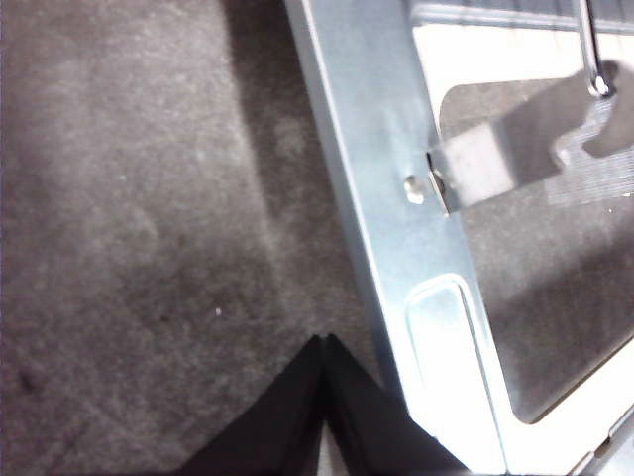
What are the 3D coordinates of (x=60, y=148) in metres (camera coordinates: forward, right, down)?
(0.098, -0.057, -0.020)

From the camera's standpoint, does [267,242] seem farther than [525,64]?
No

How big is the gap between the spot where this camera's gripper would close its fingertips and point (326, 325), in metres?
0.009

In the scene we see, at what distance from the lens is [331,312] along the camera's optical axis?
132 millimetres

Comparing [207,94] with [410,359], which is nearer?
[410,359]

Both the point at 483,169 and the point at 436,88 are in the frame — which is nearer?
the point at 483,169

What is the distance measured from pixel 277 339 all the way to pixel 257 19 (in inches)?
3.55

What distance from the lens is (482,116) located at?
0.174 m

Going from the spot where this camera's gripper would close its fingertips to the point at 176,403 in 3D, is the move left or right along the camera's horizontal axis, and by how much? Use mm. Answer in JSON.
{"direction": "left", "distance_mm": 36}

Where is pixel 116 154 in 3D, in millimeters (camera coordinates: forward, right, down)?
(104, -48, -19)

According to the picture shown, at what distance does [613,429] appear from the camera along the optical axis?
0.149m

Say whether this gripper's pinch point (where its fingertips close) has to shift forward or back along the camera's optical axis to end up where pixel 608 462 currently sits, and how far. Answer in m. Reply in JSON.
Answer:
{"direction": "forward", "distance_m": 0.022}

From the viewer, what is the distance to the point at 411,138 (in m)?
0.099

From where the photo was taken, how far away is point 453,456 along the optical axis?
6.7 centimetres

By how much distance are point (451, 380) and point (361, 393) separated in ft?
0.077

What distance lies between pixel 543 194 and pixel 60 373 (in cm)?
19.0

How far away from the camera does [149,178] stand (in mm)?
108

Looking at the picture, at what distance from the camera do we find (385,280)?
0.300 ft

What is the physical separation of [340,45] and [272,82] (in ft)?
0.137

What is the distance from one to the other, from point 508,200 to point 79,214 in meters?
0.156

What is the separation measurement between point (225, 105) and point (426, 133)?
54 millimetres

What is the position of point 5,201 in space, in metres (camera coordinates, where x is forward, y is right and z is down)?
(0.092, -0.065, -0.007)

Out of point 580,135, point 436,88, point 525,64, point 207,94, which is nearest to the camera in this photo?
point 580,135

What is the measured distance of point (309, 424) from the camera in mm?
95

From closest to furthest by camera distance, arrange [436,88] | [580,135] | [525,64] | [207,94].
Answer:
[580,135] → [207,94] → [436,88] → [525,64]

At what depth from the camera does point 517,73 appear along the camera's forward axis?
187 mm

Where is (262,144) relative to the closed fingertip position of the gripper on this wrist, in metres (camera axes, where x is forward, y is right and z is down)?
(0.002, -0.018, -0.056)
